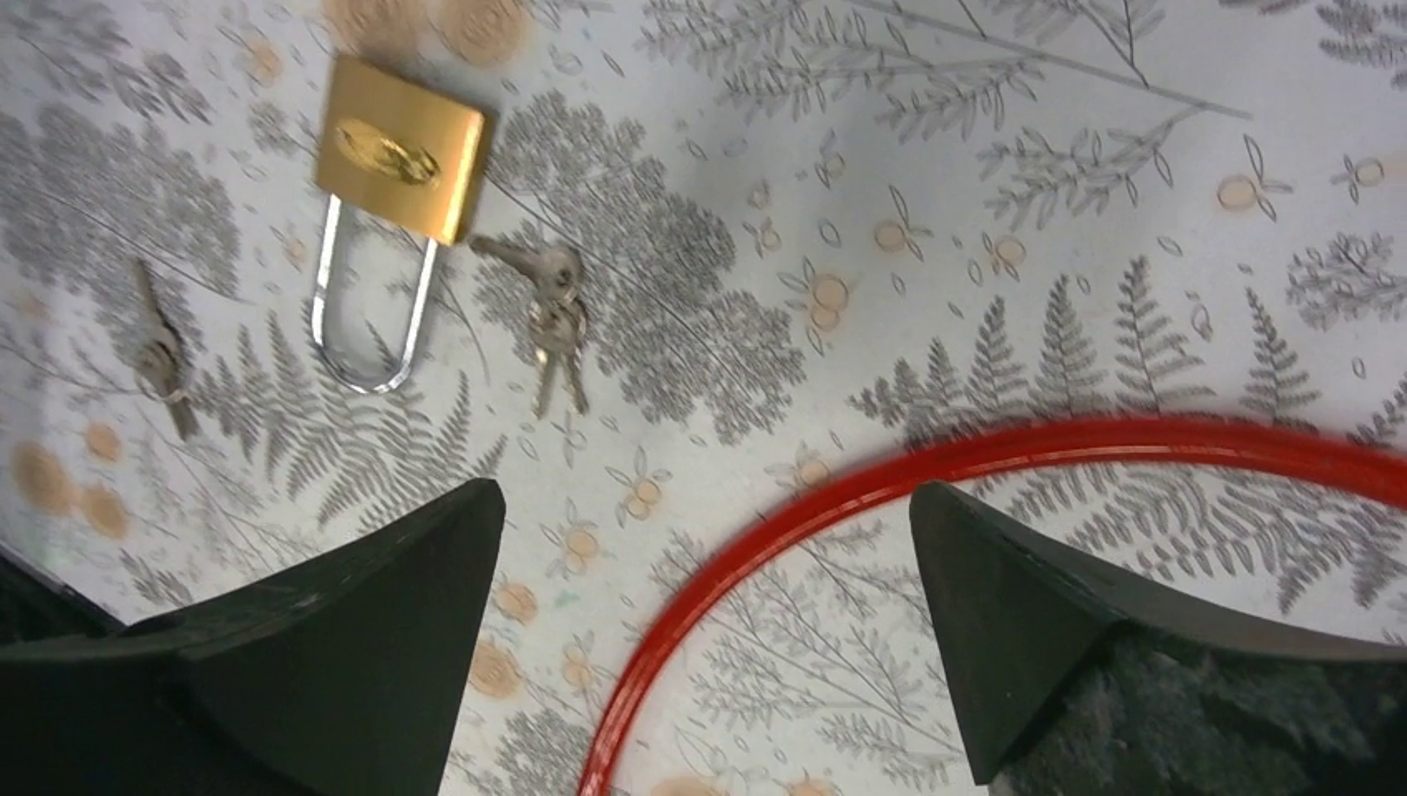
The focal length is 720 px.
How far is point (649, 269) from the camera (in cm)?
23.5
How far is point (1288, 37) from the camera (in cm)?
17.3
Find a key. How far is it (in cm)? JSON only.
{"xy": [158, 355], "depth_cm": 30.5}
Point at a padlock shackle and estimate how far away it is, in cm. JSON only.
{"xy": [369, 385], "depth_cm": 27.9}
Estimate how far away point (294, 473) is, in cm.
30.5
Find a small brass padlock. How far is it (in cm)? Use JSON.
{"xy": [402, 148], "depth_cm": 23.3}
